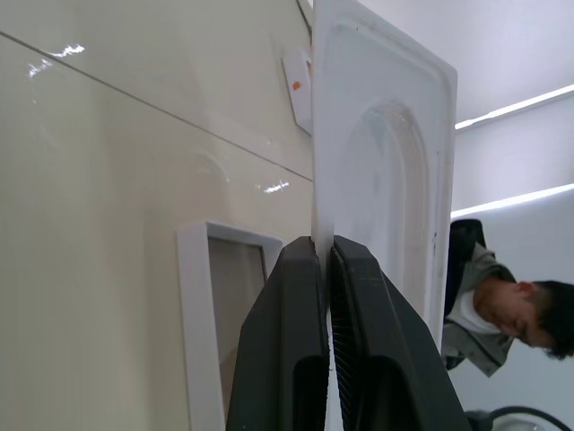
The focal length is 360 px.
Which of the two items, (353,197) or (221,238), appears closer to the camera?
(353,197)

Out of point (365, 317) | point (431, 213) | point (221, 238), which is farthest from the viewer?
point (221, 238)

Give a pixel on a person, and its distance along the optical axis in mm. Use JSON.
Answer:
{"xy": [498, 311], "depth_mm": 905}

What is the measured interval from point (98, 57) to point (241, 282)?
16.2 centimetres

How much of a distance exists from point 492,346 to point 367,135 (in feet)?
3.49

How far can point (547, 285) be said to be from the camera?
34.36 inches

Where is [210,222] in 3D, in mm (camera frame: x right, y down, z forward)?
(-46, 3, 212)

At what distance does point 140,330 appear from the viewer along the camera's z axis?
168 mm

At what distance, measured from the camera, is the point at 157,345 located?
0.17 m

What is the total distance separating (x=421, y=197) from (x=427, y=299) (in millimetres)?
46

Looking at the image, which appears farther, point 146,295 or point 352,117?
point 146,295

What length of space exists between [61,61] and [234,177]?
0.14 meters

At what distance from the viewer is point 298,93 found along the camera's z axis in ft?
1.40

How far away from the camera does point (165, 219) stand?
0.669ft

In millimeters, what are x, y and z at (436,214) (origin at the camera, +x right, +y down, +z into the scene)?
(65, -1, 155)

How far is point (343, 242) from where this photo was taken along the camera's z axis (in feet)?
0.28

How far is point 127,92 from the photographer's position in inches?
8.17

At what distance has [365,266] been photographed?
7.6cm
